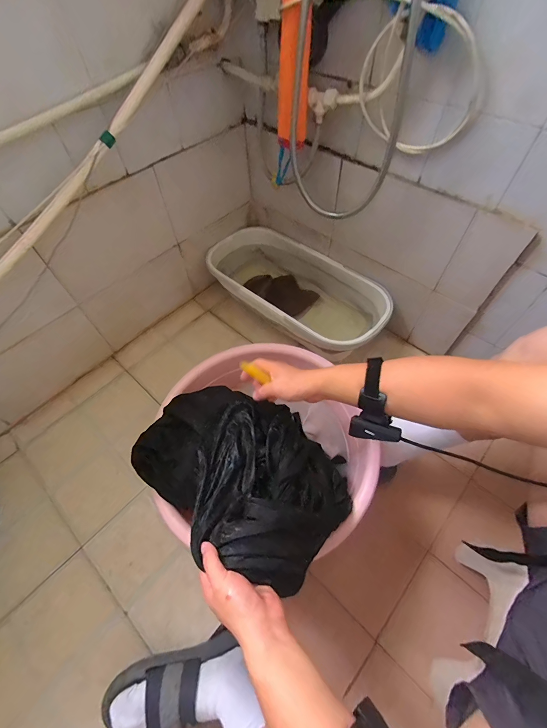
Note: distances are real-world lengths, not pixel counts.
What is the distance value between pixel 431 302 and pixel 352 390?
476 mm

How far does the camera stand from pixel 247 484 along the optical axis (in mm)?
471

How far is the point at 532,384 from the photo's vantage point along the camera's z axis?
29.9cm

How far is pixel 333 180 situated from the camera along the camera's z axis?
0.726 m

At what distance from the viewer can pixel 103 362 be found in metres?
0.903

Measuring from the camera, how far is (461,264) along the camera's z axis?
0.678m

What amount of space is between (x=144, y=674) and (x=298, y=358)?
0.593 metres

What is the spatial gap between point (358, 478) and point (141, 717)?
48.1cm

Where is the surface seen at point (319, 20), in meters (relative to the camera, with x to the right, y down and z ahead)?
(0.080, -0.600, 0.560)

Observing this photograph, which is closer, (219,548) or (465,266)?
(219,548)

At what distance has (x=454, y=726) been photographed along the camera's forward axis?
1.249ft

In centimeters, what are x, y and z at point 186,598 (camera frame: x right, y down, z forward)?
(-15.9, 43.0, 57.7)

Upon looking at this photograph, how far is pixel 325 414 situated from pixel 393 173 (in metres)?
0.517

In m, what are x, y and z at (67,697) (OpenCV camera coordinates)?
(-0.322, 0.522, 0.492)

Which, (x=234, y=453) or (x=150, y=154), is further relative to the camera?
(x=150, y=154)

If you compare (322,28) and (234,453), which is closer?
(234,453)

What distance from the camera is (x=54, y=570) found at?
0.607 metres

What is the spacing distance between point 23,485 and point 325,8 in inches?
43.41

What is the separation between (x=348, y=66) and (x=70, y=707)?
1.186 meters

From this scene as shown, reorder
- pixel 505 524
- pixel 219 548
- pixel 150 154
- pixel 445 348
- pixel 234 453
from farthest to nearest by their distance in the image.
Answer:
pixel 445 348 > pixel 150 154 > pixel 505 524 > pixel 234 453 > pixel 219 548

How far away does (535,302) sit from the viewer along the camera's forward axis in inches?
25.09

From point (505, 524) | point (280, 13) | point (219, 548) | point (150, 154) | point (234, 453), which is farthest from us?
point (150, 154)

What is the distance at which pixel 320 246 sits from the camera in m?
0.901
